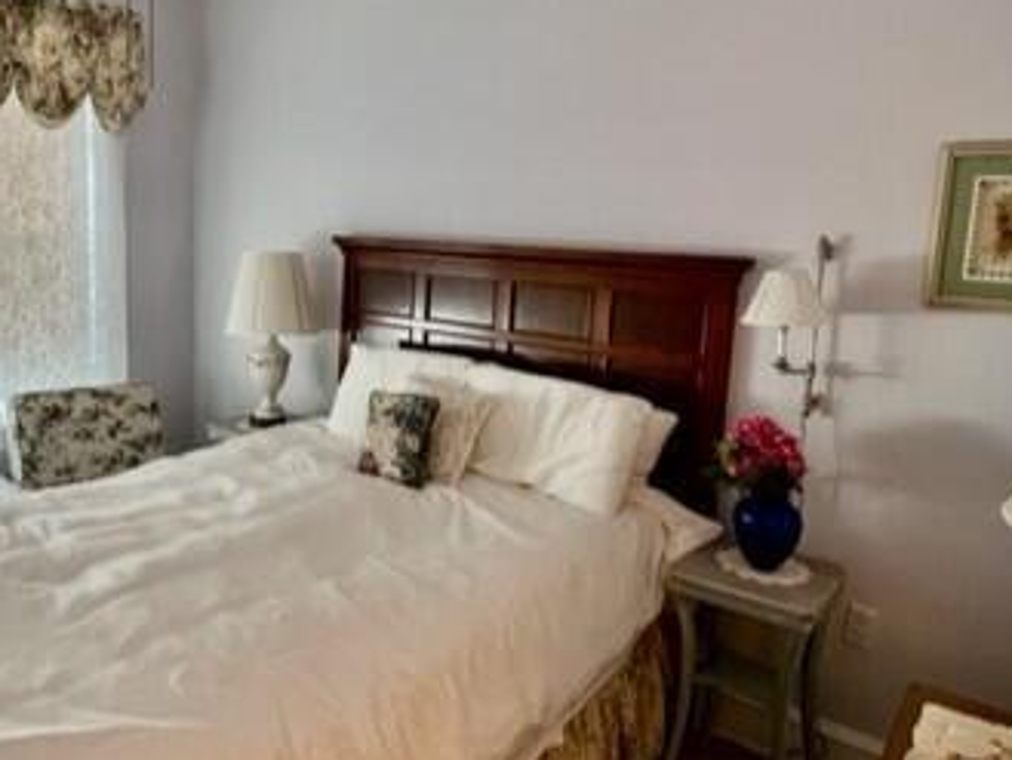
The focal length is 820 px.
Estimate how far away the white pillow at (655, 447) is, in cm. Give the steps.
Edges: (671, 411), (633, 490)
Physical size ~ 26.2 cm
Apparent size = sqrt((671 - 633)**2 + (490 - 411)**2) = 88 px
Depth = focal length * physical size / apparent size = 820 * 26.2 / 88 = 244.1 cm
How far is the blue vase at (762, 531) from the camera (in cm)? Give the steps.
Edges: (766, 490), (766, 573)
Physical size ~ 21.7 cm
Apparent size = 573 - 490 = 83 px
Depth = focal length * physical size / apparent size = 820 * 21.7 / 83 = 214.4 cm
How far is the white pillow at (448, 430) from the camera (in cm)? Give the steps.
Edges: (449, 378), (449, 484)
Physical size ~ 33.7 cm
Apparent size = 484 - 378 = 106 px
Depth = focal length * physical size / apparent size = 820 * 33.7 / 106 = 260.7 cm
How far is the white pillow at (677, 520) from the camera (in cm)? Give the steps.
Edges: (642, 486), (684, 558)
Physical size ~ 24.3 cm
Apparent size = sqrt((684 - 642)**2 + (558 - 486)**2) = 83 px
Depth = focal length * physical size / apparent size = 820 * 24.3 / 83 = 240.1 cm
